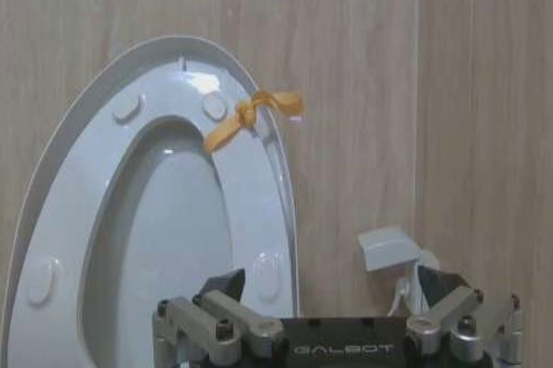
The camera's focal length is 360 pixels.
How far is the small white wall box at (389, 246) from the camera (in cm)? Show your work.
Physical size ≈ 10.2 cm
Opposite edges: (363, 252), (412, 241)
Size in pixels = √((412 - 363)² + (252 - 241)²) = 50 px
Distance from the camera = focal length · physical size / size in pixels = 360 · 10.2 / 50 = 73.4 cm
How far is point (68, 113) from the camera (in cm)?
52.3
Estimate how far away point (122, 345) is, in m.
0.503
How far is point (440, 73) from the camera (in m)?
0.723
